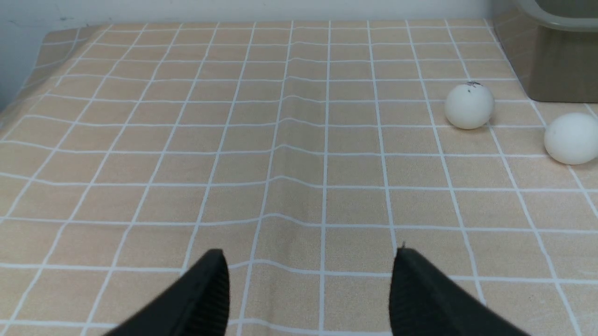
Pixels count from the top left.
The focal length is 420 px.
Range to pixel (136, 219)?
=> 31.1 cm
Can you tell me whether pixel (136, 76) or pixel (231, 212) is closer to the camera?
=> pixel (231, 212)
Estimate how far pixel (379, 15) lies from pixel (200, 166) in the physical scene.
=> 33.5 cm
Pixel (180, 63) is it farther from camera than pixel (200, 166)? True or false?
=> true
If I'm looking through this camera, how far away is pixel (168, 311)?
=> 8.2 cm
